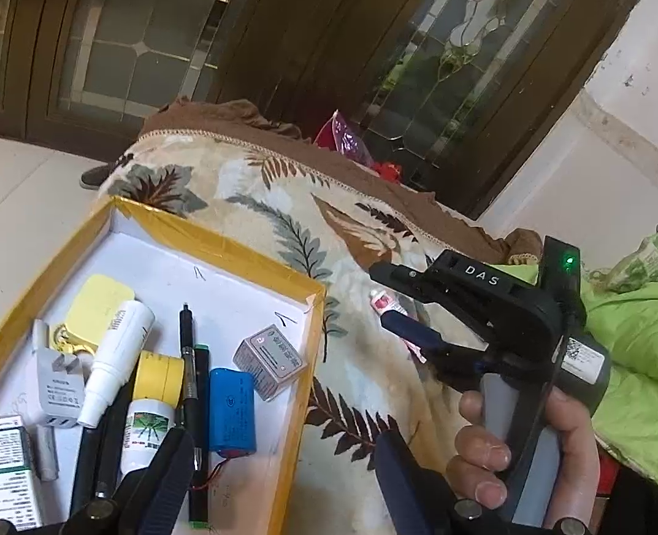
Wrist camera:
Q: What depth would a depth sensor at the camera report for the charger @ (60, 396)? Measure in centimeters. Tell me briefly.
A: Roughly 18.3 centimeters.
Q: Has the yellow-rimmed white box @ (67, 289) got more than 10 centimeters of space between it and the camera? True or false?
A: True
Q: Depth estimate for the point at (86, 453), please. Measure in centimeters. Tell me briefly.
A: It's 18.0 centimeters away.
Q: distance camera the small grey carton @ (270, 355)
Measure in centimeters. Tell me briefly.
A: Close to 27.9 centimeters.
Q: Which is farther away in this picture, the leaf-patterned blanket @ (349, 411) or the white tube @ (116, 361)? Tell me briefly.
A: The leaf-patterned blanket.
